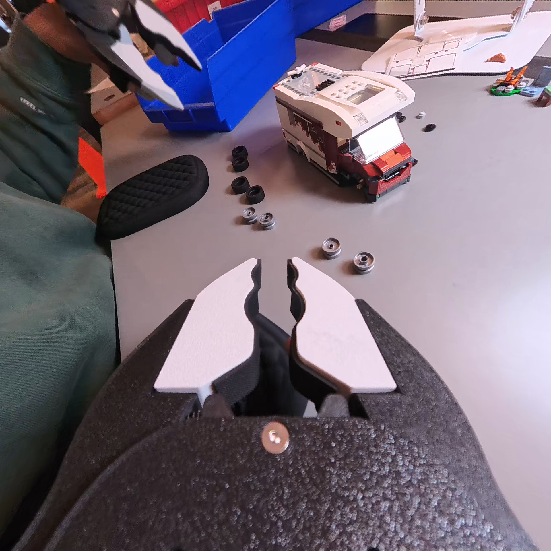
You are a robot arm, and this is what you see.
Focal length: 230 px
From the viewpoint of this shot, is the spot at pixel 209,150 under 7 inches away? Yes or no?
no

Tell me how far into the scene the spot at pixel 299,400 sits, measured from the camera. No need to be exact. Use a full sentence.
Looking through the camera, the spot at pixel 299,400 is about 6 inches away.

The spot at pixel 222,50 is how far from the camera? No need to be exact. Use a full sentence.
From the lens, the spot at pixel 222,50 is about 14 inches away.

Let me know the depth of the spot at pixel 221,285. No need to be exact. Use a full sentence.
The spot at pixel 221,285 has a depth from the camera of 4 inches.

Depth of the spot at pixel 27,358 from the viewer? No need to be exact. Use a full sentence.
The camera sees the spot at pixel 27,358 at a depth of 7 inches.

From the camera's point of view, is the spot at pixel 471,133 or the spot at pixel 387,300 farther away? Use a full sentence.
Between the spot at pixel 387,300 and the spot at pixel 471,133, the greater distance from the camera belongs to the spot at pixel 471,133.

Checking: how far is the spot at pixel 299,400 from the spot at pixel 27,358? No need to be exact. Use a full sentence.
The distance from the spot at pixel 299,400 to the spot at pixel 27,358 is 8 inches.

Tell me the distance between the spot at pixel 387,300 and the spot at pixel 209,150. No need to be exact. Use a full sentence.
A string stretched from the spot at pixel 387,300 to the spot at pixel 209,150 would measure 15 inches.

